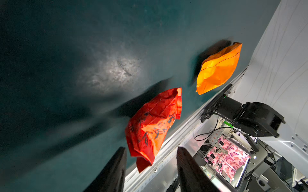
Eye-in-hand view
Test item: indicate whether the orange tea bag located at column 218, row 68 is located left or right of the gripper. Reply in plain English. The answer is right.
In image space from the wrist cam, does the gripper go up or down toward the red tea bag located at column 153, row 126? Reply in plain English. Up from the camera's view.
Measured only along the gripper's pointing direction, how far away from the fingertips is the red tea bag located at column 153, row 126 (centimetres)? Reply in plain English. That'd be 1.5 cm.
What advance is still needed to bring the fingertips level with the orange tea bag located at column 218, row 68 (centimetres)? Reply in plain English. About 11.8 cm, forward only.
